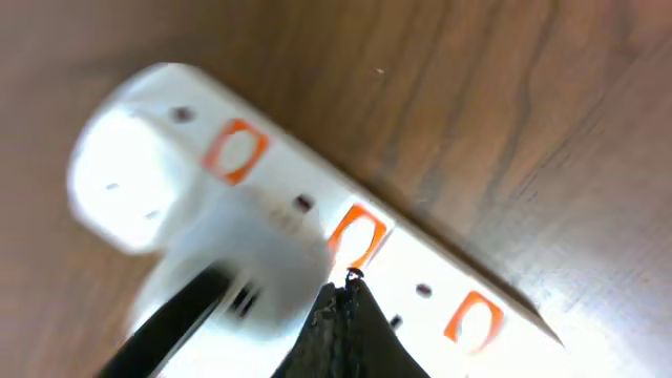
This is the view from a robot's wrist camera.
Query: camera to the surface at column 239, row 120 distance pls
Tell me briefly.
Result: Maybe 125 mm.
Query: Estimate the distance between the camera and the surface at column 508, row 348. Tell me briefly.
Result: About 129 mm from the camera.
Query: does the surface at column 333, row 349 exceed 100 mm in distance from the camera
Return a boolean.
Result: False
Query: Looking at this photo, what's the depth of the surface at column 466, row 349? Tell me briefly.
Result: The surface at column 466, row 349 sits about 129 mm away.
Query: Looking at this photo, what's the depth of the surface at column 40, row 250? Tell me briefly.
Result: Its depth is about 172 mm.
